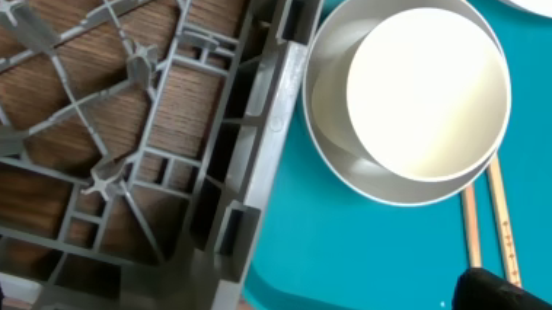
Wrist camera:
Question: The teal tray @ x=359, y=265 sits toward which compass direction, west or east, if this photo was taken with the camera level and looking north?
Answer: East

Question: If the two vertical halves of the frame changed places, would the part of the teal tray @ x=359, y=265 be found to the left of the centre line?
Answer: Yes

